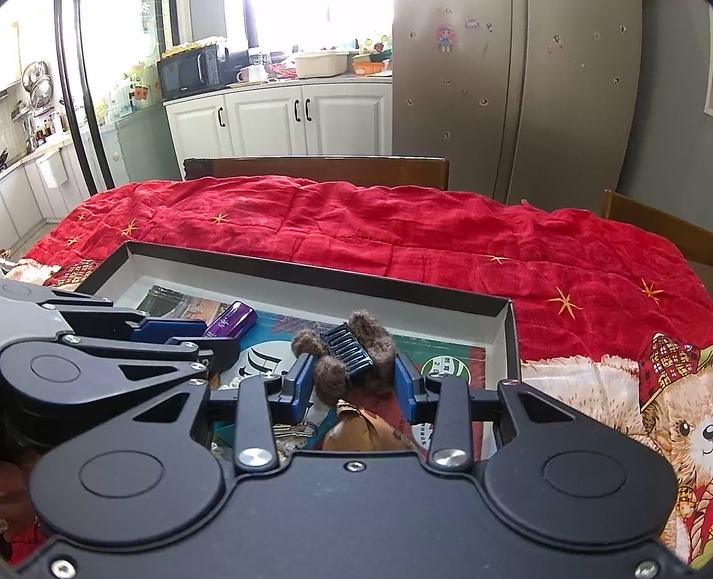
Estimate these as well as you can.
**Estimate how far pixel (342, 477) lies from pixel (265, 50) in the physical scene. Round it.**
That's roughly 207cm.

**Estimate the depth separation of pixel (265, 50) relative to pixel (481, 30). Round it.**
Roughly 75cm.

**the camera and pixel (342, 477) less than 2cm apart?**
No.

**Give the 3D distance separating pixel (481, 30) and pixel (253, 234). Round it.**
Around 101cm.

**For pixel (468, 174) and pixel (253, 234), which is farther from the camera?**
It would be pixel (468, 174).

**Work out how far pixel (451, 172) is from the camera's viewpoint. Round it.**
The camera is 112cm from pixel (451, 172).

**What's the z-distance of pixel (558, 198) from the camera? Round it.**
About 104cm from the camera.

